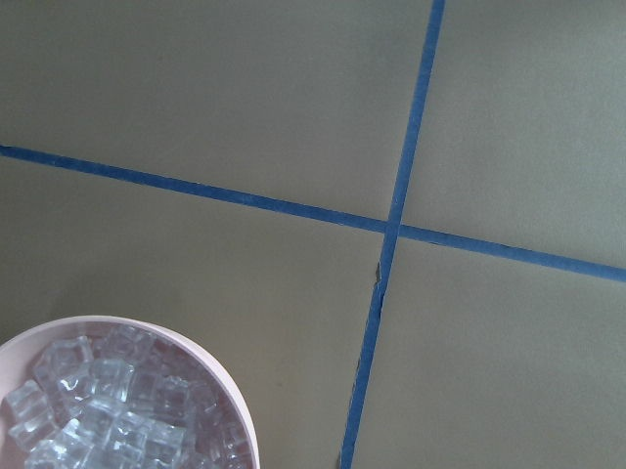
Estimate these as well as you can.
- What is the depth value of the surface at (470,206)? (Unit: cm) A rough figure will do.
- 36cm
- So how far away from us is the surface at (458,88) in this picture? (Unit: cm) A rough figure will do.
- 37cm
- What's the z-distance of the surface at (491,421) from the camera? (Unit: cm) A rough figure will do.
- 35cm
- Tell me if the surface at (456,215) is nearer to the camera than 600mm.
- yes
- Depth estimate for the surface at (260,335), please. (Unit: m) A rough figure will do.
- 0.36m
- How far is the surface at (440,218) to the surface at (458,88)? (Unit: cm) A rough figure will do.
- 11cm
